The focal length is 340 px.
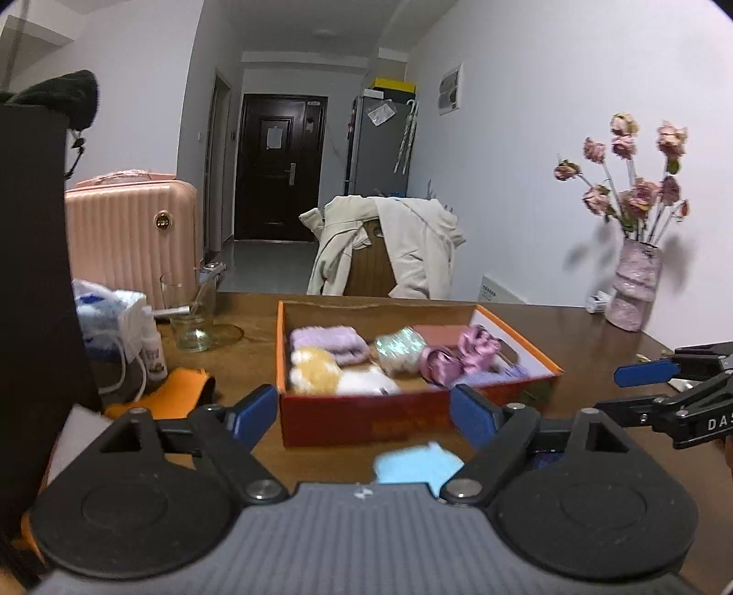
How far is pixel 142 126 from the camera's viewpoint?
202.1cm

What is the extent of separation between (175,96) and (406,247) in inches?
91.00

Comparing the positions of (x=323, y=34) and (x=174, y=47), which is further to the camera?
(x=323, y=34)

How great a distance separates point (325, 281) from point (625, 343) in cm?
99.1

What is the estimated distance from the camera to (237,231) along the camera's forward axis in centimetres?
459.4

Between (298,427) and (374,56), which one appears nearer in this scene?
(298,427)

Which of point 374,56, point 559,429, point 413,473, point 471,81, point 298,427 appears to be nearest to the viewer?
point 559,429

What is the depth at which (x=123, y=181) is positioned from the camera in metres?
0.453

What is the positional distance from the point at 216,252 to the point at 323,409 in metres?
4.065

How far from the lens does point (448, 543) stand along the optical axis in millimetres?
43

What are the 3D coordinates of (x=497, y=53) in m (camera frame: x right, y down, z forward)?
(0.730, -1.394, 1.405)

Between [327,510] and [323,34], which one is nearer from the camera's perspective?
[327,510]

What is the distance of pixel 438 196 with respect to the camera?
2.379 m

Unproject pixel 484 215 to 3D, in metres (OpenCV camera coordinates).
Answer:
(0.647, -0.489, 1.730)

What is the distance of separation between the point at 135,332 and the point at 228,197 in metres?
4.370

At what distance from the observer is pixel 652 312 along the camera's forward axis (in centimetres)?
71.7

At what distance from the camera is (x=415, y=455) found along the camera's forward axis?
280 mm

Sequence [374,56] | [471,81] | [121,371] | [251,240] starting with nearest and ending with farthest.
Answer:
[121,371] → [471,81] → [374,56] → [251,240]

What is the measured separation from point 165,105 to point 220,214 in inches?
76.99

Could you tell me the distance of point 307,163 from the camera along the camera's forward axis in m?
4.461

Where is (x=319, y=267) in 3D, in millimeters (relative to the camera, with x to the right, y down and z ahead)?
(-163, -136, 1208)

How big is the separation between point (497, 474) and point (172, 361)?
18.73 inches

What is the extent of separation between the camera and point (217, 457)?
0.070 meters
